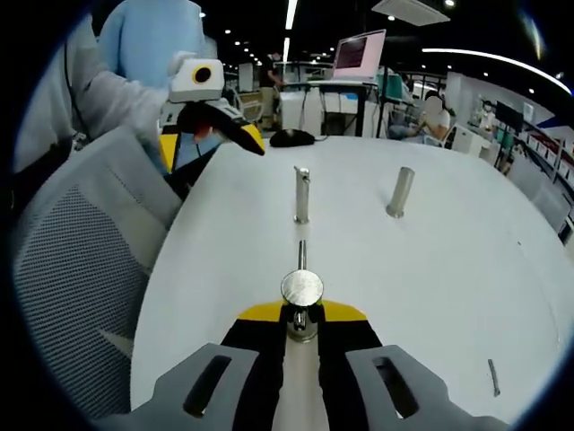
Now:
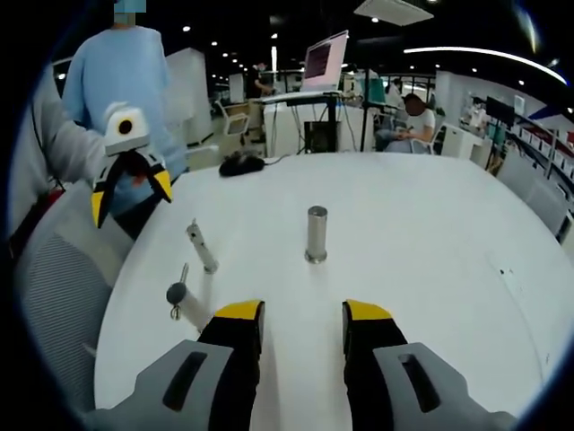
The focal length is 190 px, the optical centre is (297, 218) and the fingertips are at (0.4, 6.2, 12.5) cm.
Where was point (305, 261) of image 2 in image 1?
[386, 215]
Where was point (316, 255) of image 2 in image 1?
[397, 209]
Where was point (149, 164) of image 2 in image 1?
[229, 116]
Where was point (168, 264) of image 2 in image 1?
[230, 226]
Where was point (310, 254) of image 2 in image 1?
[392, 208]
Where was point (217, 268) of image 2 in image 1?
[307, 220]
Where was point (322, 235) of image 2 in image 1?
[406, 191]
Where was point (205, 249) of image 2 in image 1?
[306, 196]
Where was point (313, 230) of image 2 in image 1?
[400, 185]
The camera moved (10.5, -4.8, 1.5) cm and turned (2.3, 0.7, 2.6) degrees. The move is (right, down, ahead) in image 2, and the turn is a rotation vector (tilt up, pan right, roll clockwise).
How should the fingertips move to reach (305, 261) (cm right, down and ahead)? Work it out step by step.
Match in image 1: (386, 215)
Lens distortion: too large to triangulate
Depth by eye ~ 21.6 cm
Right of the camera = (x - centre x) * depth / focal length = (305 - 297) * 21.6 / 190 = 0.9 cm
Down from the camera = (y - centre y) * depth / focal length = (261 - 218) * 21.6 / 190 = 4.9 cm
From the fingertips = (right, down, depth) - fingertips = (0.9, 4.9, 21.6) - (0.4, 6.2, 12.5) = (0.5, -1.3, 9.1) cm
Between the fingers? no
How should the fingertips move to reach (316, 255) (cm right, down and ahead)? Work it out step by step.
Match in image 1: (397, 209)
Lens distortion: too large to triangulate
Depth by eye ~ 21.0 cm
Right of the camera = (x - centre x) * depth / focal length = (316 - 297) * 21.0 / 190 = 2.1 cm
Down from the camera = (y - centre y) * depth / focal length = (255 - 218) * 21.0 / 190 = 4.1 cm
From the fingertips = (right, down, depth) - fingertips = (2.1, 4.1, 21.0) - (0.4, 6.2, 12.5) = (1.7, -2.1, 8.5) cm
Between the fingers? no
